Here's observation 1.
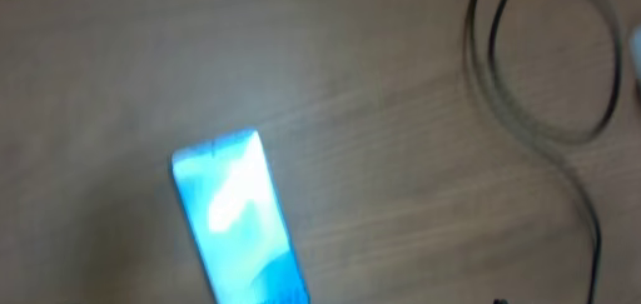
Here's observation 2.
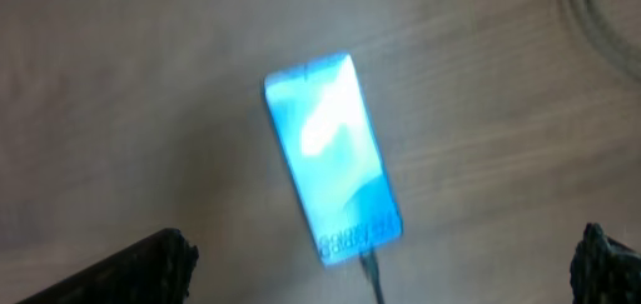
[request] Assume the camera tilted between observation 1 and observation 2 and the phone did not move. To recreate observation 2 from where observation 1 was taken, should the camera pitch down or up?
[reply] down
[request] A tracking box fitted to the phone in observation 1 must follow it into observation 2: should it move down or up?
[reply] up
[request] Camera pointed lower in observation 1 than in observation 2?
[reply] no
